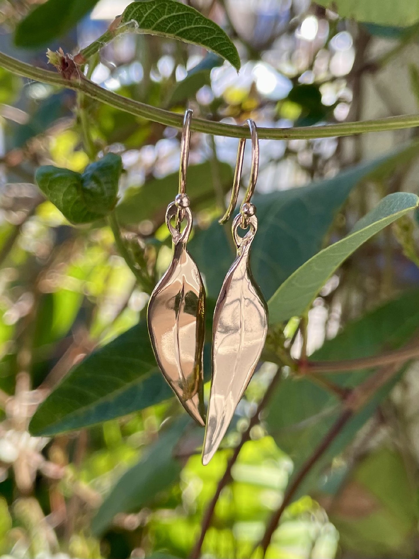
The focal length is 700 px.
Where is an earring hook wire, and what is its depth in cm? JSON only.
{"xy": [183, 169], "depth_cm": 9.0}
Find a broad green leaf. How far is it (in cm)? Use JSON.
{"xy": [107, 386], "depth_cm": 11.9}
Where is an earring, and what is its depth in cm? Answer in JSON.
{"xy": [236, 315], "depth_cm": 9.0}
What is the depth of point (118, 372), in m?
0.120
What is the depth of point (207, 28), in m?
0.092
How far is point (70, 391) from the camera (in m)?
0.116
